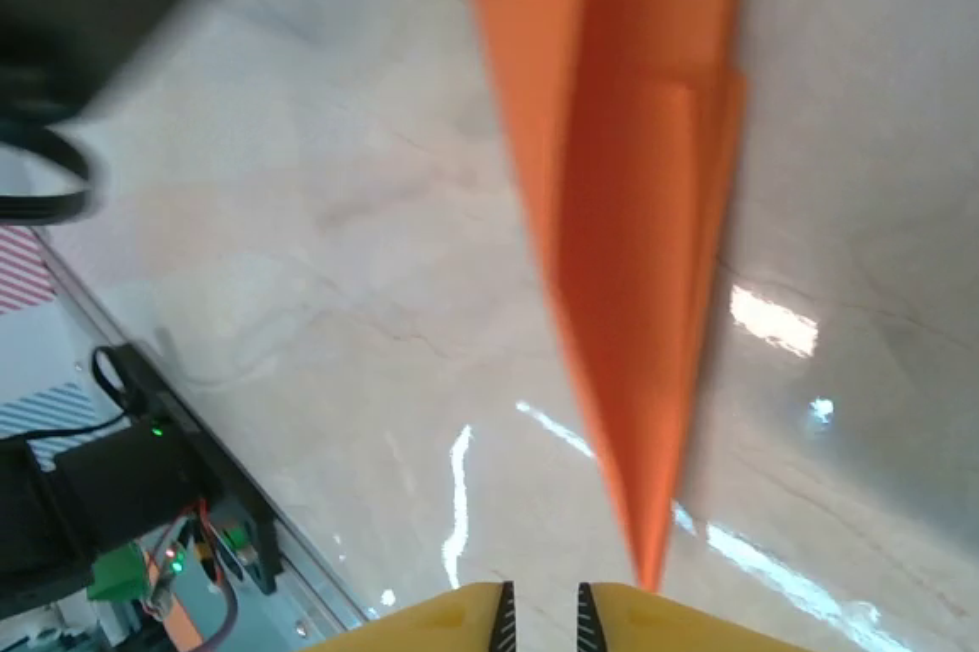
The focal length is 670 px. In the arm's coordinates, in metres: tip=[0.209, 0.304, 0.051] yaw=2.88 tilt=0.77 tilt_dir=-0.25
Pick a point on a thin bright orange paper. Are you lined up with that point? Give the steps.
Thin bright orange paper: pixel (608, 46)
Where the gripper would land if lowered vertically: (713, 478)
Offset right in the image: about -0.022 m
Offset up in the image: about 0.071 m
Image right, in the arm's axes = (cos(yaw), sin(yaw)) = (cos(2.88), sin(2.88)) = (-0.966, 0.259)
Image up, in the arm's axes = (-sin(yaw), cos(yaw)) = (-0.259, -0.966)
Move = offset right * image right + offset up * image up = -0.022 * (-0.966, 0.259) + 0.071 * (-0.259, -0.966) = (0.003, -0.074) m
New position = tip + move = (0.209, 0.304) + (0.003, -0.074) = (0.212, 0.230) m
Length of the move = sqrt(0.003^2 + (-0.074)^2) = 0.074 m
Lined up (within 0.02 m)? 0.074 >= 0.02, so no
